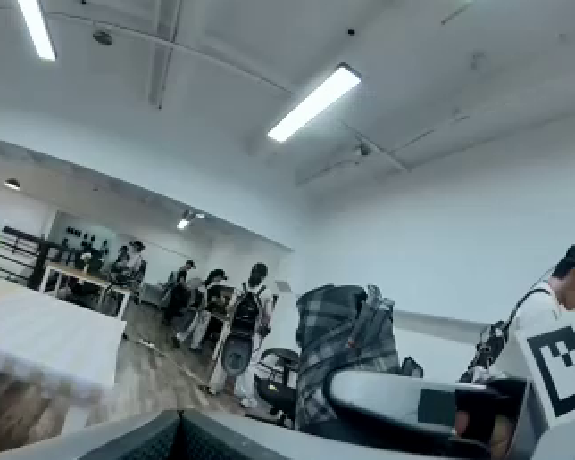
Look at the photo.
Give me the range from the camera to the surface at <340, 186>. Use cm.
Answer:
478.8 cm
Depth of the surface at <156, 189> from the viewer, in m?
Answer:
3.678 m
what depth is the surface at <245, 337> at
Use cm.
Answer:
290.7 cm
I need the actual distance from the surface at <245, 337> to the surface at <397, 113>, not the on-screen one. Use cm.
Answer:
313.2 cm
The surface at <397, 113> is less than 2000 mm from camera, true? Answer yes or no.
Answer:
no
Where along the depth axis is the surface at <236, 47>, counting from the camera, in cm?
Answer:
292.0 cm
